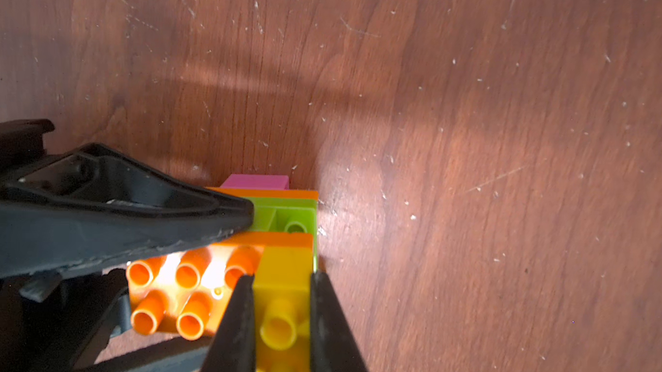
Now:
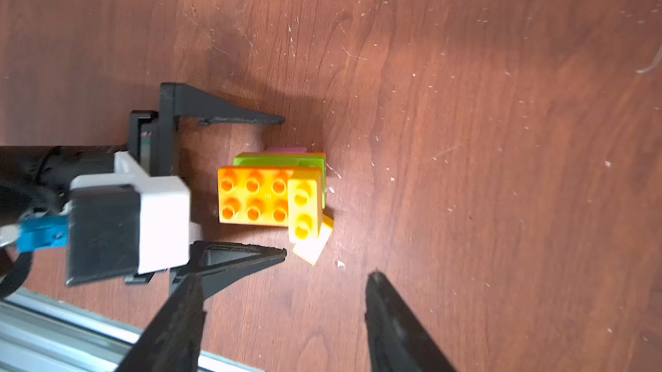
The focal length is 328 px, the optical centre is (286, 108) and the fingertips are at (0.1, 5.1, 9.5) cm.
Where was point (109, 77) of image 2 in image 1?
out of view
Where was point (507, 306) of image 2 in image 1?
out of view
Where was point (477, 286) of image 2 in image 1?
[527, 358]
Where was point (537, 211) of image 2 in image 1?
[628, 263]
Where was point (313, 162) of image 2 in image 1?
[297, 215]
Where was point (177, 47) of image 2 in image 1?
[76, 19]
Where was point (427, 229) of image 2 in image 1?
[462, 286]
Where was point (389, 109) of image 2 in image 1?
[411, 115]
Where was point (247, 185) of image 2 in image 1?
[178, 274]
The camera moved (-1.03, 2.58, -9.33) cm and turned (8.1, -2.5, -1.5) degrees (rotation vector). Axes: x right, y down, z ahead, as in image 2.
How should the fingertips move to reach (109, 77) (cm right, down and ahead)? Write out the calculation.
In image 1: out of view, so can't triangulate
Estimated depth ≈ 28.8 cm
Right of the camera ≈ -15.5 cm
Down from the camera ≈ -2.5 cm
Offset = (right, down, depth) - fingertips = (-15.5, -2.5, 28.8) - (0.1, 5.1, 9.5) = (-15.6, -7.6, 19.3) cm
Between the fingers? no
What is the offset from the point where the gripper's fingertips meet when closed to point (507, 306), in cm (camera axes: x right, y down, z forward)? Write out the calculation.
In image 1: out of view, so can't triangulate
Estimated depth ≈ 23.7 cm
Right of the camera ≈ 16.0 cm
Down from the camera ≈ 13.4 cm
Offset = (right, down, depth) - fingertips = (16.0, 13.4, 23.7) - (0.1, 5.1, 9.5) = (15.9, 8.3, 14.2) cm
Between the fingers? no
